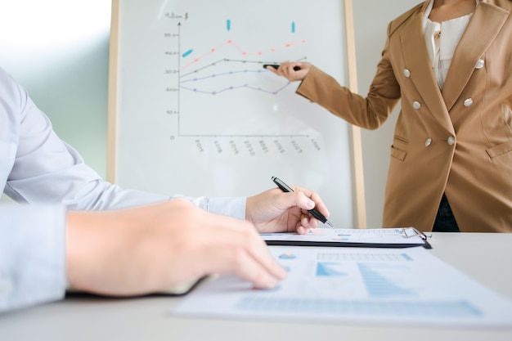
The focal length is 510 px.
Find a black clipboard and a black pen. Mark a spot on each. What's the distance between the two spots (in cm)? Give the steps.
Black clipboard: at (352, 239), depth ≈ 77.2 cm
Black pen: at (311, 211), depth ≈ 85.4 cm
Gap across the image ≈ 6.3 cm
Depth gap = 85.4 − 77.2 = 8.2 cm
Straight-line distance = √(gap across the image² + depth gap²) = √(6.3² + 8.2²) = 10.3 cm
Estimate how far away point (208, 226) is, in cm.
53.1
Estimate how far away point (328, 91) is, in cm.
126.4
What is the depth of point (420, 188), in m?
1.072
